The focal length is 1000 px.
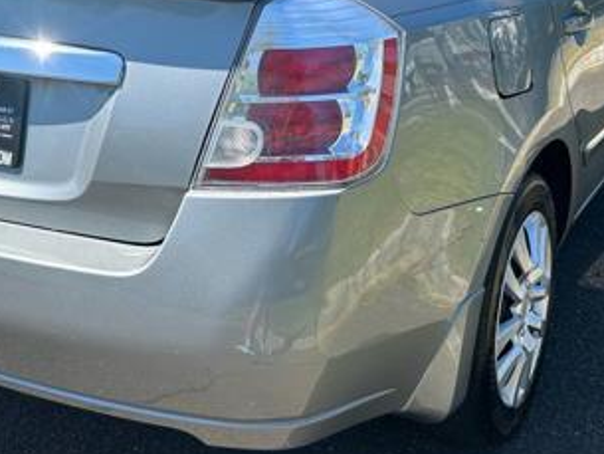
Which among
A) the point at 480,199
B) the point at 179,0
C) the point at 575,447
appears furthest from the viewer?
the point at 575,447

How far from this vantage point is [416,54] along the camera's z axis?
6.67 ft

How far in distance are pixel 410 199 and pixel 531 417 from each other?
3.65 feet

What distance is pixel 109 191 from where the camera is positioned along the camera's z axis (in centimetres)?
197

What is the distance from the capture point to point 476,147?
2255 millimetres

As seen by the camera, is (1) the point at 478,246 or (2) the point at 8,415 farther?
(2) the point at 8,415

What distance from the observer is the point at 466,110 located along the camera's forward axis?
2.21 m

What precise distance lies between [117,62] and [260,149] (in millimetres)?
340

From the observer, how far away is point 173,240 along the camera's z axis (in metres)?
1.90

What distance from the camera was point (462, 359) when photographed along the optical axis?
2327 millimetres

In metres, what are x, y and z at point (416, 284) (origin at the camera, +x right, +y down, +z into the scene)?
(0.24, 0.12, 2.11)

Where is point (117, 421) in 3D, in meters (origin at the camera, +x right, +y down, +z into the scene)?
(-0.51, 0.53, 2.83)

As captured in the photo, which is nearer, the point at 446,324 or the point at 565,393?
the point at 446,324

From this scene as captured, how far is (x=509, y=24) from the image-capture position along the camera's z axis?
8.05 feet

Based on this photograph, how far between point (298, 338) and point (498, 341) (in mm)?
835

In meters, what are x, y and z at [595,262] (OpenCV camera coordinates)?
(1.13, 0.13, 3.95)

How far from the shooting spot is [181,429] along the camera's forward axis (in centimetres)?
203

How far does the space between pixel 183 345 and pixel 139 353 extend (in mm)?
95

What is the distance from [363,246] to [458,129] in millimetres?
408

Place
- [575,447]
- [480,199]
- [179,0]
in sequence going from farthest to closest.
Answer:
[575,447] → [480,199] → [179,0]

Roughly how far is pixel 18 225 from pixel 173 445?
909 millimetres

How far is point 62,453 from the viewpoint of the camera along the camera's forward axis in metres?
2.68

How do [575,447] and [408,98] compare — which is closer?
[408,98]
